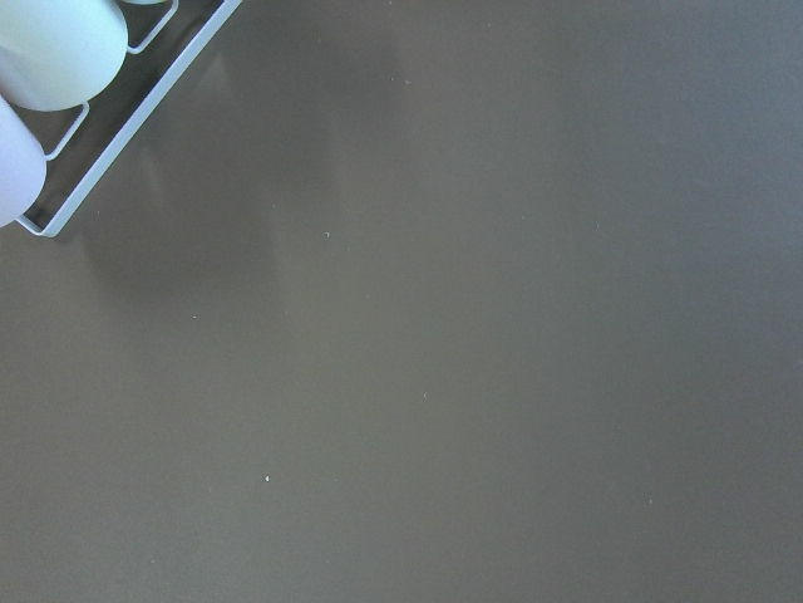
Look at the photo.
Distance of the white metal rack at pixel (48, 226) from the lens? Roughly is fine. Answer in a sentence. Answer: The distance between the lens and the white metal rack at pixel (48, 226) is 37 centimeters.
